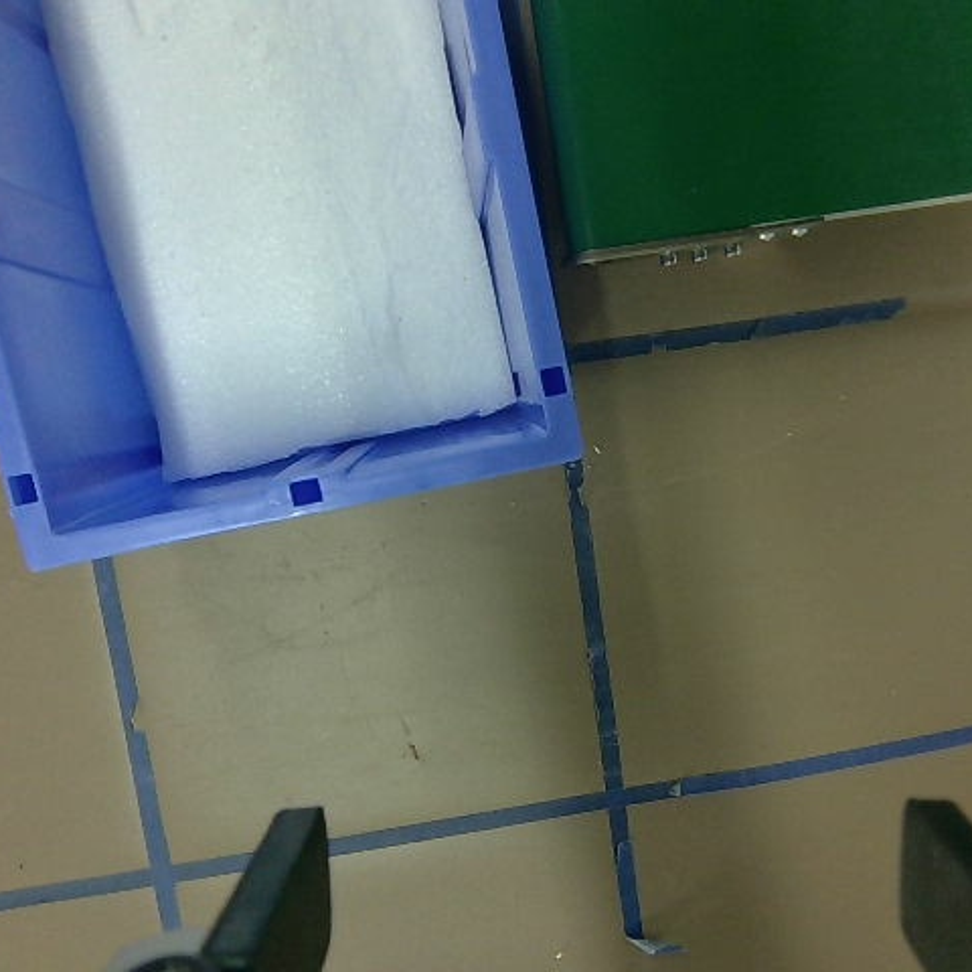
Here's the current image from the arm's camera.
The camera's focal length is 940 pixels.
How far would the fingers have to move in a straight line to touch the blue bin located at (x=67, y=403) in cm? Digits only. 29.0
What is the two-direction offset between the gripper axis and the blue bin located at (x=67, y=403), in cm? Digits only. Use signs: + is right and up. (-19.1, 6.9)
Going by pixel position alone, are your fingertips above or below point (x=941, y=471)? below
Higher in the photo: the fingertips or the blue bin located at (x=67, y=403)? the blue bin located at (x=67, y=403)
